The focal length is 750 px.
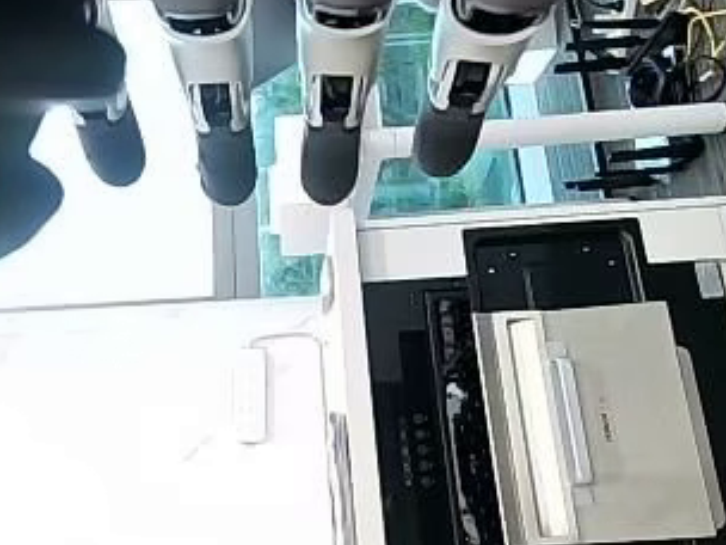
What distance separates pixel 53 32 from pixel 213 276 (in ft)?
6.254

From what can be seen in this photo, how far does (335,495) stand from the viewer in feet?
4.366

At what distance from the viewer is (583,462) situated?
2.796 ft

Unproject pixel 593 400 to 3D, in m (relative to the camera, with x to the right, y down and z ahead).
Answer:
(0.253, 0.145, 0.879)

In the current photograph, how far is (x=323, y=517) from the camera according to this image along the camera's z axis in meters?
1.445

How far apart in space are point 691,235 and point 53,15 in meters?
1.227

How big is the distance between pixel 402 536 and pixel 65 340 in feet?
2.810

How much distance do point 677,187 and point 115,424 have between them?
114.4 centimetres

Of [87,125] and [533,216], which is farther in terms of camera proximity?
[533,216]

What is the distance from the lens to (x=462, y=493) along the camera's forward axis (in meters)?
1.052

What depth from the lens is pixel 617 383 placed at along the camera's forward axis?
88.7cm

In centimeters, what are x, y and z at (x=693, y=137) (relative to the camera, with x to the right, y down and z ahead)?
(54.7, -22.2, 136.4)

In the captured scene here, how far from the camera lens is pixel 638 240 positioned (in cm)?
94.8

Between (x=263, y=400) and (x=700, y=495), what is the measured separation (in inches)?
33.49

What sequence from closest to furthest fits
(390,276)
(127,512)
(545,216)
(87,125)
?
(87,125) → (545,216) → (390,276) → (127,512)

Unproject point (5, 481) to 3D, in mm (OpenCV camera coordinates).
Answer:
(-707, 420, 1408)

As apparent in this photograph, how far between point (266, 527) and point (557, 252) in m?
0.827

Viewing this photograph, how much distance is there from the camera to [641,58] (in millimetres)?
1394

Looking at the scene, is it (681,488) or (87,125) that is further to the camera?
(681,488)

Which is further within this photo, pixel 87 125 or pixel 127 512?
pixel 127 512

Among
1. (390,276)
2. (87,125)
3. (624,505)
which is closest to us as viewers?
(87,125)

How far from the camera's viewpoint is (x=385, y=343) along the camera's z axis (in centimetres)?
110.2

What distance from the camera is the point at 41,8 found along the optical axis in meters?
0.059
